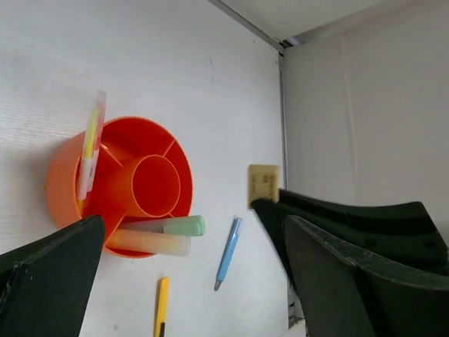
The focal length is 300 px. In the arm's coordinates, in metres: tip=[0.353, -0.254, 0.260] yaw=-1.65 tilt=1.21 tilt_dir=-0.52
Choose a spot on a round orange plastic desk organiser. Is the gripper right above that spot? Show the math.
Round orange plastic desk organiser: pixel (143, 180)
Spot straight below the gripper: (25, 224)
Gap right in the picture ≈ 0.095 m
Gap up in the picture ≈ 0.048 m
Picture right, in the arm's axes = (cos(yaw), sin(yaw)) = (cos(-1.65), sin(-1.65)) = (-0.079, -0.997)
Picture up, in the arm's axes = (-sin(yaw), cos(yaw)) = (0.997, -0.079)
Move = gap right * picture right + gap up * picture up = 0.095 * (-0.079, -0.997) + 0.048 * (0.997, -0.079) = (0.040, -0.099) m
New position = tip + move = (0.353, -0.254) + (0.040, -0.099) = (0.393, -0.353) m
Length of the move = sqrt(0.040^2 + (-0.099)^2) = 0.107 m
Lined up (within 0.02 m)? 0.107 >= 0.02, so no
